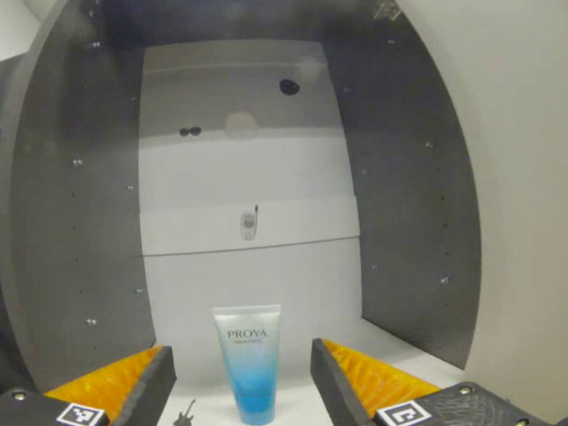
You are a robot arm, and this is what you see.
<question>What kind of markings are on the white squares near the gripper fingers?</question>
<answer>Black-and-white fiducial-style markers</answer>
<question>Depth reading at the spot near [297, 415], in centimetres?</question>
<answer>about 21.2 cm</answer>
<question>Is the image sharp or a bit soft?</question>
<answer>A bit soft</answer>
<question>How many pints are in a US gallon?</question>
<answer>8 pints</answer>
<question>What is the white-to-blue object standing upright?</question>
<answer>It is a PROYA squeeze tube.</answer>
